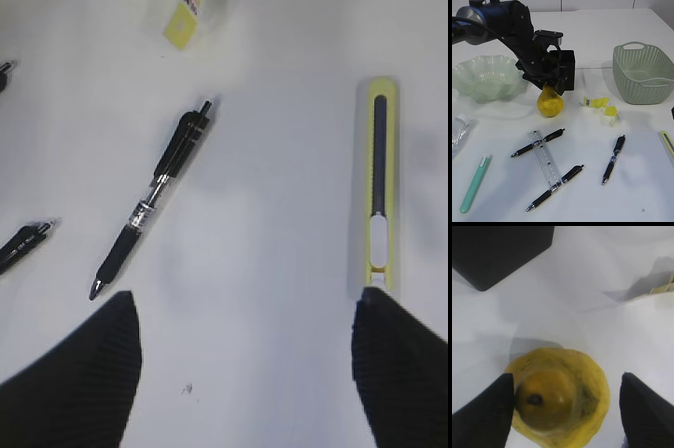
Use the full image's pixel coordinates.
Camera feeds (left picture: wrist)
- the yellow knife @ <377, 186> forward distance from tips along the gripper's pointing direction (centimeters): 13
